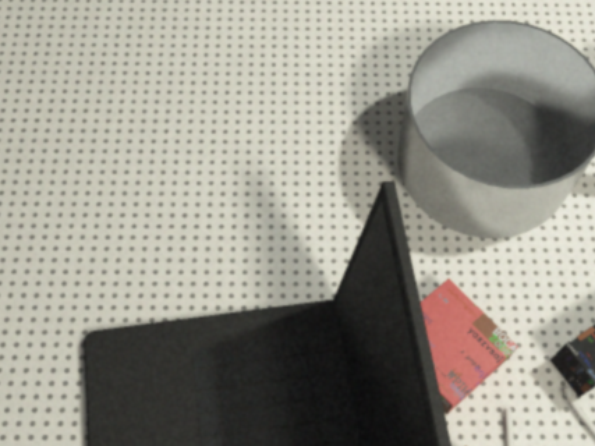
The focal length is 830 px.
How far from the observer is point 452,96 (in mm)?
810

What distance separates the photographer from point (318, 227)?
0.749 metres

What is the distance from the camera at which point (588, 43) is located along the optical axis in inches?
33.27

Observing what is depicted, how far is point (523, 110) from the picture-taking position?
80.3cm

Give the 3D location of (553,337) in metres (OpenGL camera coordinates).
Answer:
(0.220, -0.099, -0.702)

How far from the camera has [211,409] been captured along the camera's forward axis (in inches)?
26.00

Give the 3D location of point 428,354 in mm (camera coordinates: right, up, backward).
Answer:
(77, -77, -481)

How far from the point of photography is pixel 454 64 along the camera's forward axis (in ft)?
2.545

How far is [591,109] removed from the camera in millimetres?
726

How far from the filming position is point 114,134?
0.794 m

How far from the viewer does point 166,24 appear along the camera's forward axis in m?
0.853
